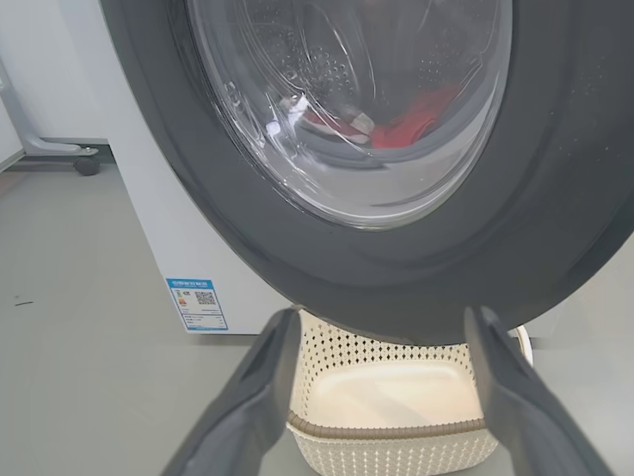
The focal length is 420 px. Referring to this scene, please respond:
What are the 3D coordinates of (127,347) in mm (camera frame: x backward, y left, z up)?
(-640, 273, -160)

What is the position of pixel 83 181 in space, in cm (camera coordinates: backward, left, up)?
(-108.3, 54.5, 13.1)

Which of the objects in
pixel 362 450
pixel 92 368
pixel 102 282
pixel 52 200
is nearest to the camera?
pixel 362 450

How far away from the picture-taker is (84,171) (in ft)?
3.665

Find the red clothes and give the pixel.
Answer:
[418,126]

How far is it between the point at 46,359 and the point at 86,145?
0.657 meters

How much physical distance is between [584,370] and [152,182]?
61.3 cm

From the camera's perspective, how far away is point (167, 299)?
2.375ft

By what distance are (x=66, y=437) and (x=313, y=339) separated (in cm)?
31.6

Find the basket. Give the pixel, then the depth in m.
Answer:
[384,453], 0.375 m

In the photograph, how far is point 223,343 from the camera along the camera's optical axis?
640mm

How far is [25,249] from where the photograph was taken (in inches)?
33.82

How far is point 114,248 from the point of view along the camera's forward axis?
0.850m

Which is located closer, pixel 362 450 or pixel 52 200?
pixel 362 450

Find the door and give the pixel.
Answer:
[599,160]

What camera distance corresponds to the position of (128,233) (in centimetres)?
88.8

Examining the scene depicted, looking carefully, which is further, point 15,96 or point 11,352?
point 15,96

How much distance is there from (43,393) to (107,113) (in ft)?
1.247

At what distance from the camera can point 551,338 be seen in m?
0.594

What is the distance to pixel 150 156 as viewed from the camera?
48.4 cm
